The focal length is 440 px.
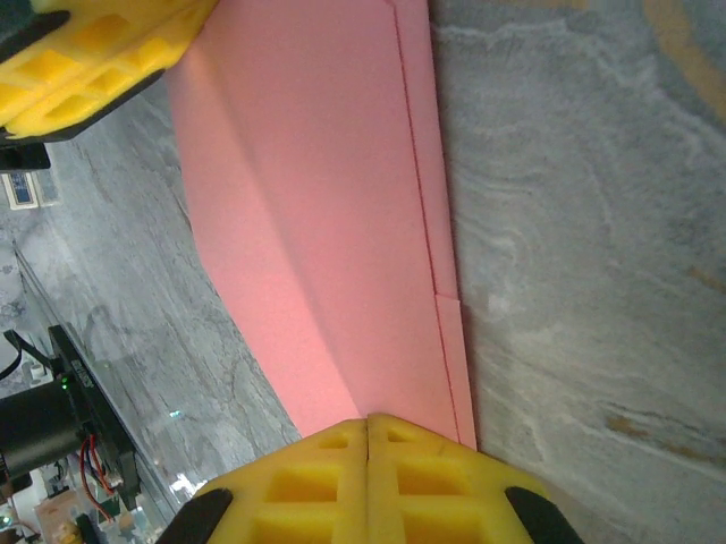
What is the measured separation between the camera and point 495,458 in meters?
0.073

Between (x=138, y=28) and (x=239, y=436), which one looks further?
(x=239, y=436)

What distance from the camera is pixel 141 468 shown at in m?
0.309

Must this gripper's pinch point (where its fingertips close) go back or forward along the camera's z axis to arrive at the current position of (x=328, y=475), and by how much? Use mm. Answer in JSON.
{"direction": "back", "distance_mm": 22}

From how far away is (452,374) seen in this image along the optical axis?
74 millimetres

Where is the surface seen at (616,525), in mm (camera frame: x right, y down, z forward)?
(35, 35, 61)

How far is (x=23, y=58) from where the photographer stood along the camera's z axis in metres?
0.075

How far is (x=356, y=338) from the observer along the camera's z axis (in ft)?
0.292

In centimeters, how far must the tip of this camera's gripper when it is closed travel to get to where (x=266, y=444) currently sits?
6.0

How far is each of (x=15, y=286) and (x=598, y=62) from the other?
717 millimetres

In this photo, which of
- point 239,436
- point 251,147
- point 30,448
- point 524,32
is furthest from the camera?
point 30,448

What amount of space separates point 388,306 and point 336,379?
0.028 meters

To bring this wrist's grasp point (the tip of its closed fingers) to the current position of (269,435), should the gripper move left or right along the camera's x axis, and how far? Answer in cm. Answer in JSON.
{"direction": "left", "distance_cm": 3.0}

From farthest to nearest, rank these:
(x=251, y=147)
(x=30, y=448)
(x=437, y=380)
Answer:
(x=30, y=448) > (x=251, y=147) > (x=437, y=380)

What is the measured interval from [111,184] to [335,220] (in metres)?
0.153

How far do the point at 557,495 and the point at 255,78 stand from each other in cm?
9.3

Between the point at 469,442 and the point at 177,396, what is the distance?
0.530 ft

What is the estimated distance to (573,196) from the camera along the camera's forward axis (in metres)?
0.054

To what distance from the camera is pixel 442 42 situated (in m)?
0.062

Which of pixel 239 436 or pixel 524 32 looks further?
pixel 239 436

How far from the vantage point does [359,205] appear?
78 millimetres

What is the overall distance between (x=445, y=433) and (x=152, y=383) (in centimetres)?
19.3

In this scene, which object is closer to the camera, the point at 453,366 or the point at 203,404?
the point at 453,366

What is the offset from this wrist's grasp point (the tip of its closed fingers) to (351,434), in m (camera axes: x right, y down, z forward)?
(-0.004, -0.005, -0.011)

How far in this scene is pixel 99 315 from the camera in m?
0.281

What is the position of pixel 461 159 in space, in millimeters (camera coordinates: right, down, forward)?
(14, -17, 65)

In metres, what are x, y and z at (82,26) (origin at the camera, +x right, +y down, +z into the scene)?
(-0.049, -0.043, 0.077)
